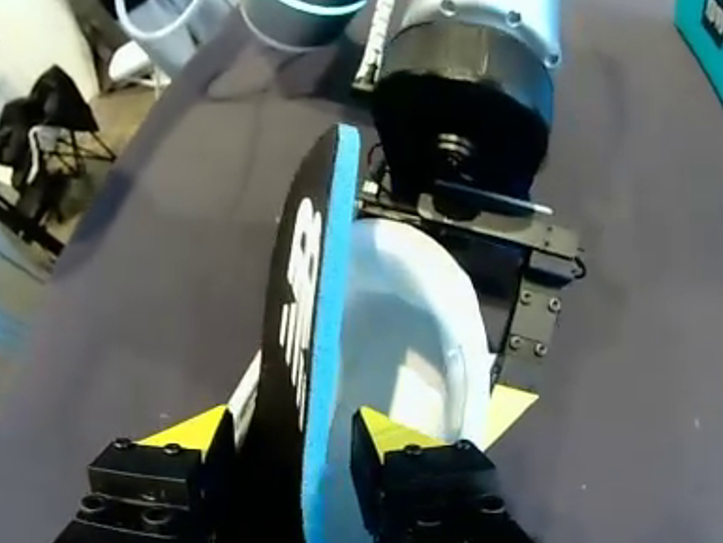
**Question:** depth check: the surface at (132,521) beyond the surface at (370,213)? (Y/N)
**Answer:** N

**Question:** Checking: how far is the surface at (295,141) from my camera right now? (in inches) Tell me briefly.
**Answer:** 12.2 inches from the camera.

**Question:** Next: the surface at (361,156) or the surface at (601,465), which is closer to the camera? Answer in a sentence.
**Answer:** The nearer one is the surface at (601,465).

